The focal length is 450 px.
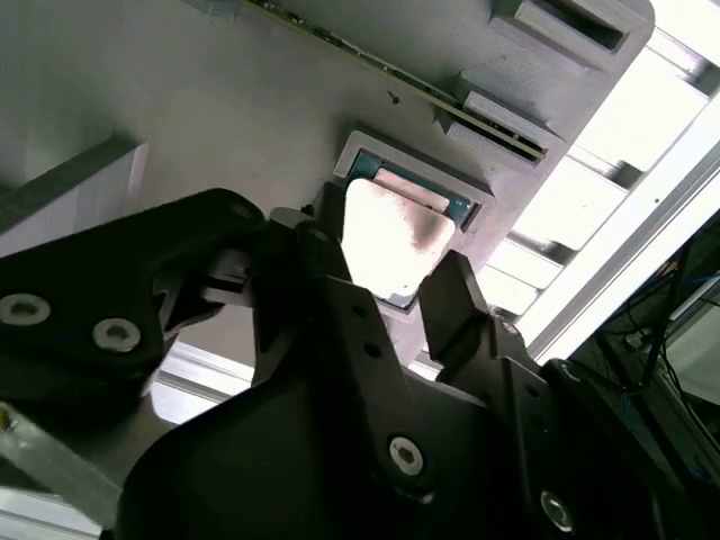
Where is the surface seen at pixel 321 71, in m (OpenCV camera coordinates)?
(-0.013, -0.067, 0.151)

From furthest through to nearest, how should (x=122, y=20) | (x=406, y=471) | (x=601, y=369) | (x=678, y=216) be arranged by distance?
1. (x=601, y=369)
2. (x=678, y=216)
3. (x=122, y=20)
4. (x=406, y=471)

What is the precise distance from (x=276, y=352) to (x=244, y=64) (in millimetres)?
104

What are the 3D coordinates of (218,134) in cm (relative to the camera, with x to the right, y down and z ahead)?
(-5.2, -4.9, 16.4)

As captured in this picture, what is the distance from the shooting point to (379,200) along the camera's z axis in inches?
6.27

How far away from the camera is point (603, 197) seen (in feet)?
0.58

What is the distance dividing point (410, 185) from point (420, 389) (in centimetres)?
8.9

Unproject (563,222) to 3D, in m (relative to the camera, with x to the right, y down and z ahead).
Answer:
(0.085, -0.018, 0.184)

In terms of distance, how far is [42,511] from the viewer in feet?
1.04

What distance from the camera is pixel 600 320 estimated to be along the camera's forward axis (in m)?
0.21

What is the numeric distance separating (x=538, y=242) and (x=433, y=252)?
54 mm

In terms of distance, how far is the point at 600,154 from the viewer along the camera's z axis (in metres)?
0.17

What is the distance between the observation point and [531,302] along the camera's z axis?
20.7cm

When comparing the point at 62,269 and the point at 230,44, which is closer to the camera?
the point at 62,269

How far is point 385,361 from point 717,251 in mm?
1283

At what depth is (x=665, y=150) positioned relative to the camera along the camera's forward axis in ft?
0.55

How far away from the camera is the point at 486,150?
14.0 centimetres

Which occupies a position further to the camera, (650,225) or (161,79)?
(650,225)

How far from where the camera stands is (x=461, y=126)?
13.5 centimetres

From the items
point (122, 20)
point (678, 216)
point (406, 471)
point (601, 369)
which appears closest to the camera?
point (406, 471)

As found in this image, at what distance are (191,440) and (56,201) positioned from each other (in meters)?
0.10
